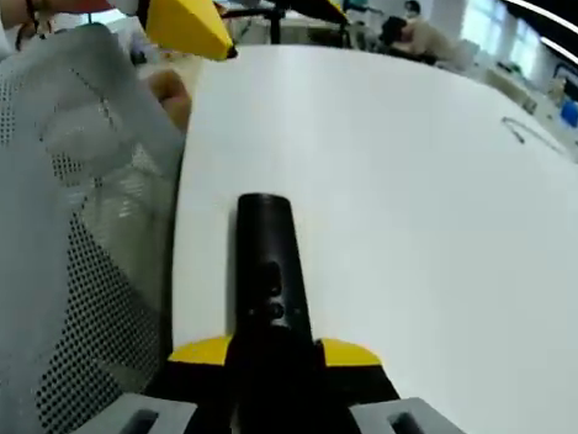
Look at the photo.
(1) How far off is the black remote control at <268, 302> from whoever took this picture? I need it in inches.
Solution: 4.5
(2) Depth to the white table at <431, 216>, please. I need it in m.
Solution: 0.196
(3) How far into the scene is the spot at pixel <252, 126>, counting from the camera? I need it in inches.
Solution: 10.5
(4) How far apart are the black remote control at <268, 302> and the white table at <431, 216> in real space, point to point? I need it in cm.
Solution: 15.8
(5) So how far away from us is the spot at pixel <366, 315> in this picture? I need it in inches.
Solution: 5.4
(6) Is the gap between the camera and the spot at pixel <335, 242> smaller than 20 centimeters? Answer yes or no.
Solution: Yes
